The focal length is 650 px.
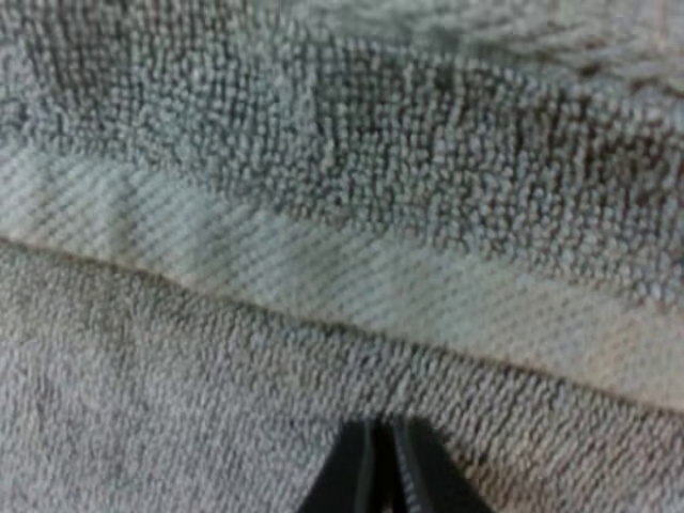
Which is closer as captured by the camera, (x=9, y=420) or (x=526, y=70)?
(x=526, y=70)

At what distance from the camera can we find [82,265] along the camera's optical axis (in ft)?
0.433

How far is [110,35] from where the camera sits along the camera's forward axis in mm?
108

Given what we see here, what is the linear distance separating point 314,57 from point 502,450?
80mm

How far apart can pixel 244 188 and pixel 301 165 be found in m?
0.012

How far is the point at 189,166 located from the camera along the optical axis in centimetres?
11.6

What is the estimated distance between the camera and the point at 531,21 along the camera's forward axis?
0.097 metres

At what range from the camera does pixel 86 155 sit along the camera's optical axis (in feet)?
0.393

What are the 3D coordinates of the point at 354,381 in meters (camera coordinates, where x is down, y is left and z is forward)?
(0.022, -0.001, 0.128)

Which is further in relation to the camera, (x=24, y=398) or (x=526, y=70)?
(x=24, y=398)

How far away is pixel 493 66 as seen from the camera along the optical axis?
100 millimetres

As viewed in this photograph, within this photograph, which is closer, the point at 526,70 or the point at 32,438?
the point at 526,70

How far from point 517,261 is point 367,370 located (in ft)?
0.119

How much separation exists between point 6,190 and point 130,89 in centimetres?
3.1

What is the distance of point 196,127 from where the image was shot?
0.112 meters

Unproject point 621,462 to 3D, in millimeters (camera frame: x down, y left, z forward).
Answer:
(37, -51, 123)

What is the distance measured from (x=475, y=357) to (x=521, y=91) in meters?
0.048

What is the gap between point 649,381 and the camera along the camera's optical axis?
115mm

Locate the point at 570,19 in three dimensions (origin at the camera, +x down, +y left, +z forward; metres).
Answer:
(-0.036, -0.032, 0.096)

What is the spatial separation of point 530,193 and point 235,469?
0.276 ft

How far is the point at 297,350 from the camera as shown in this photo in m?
0.127
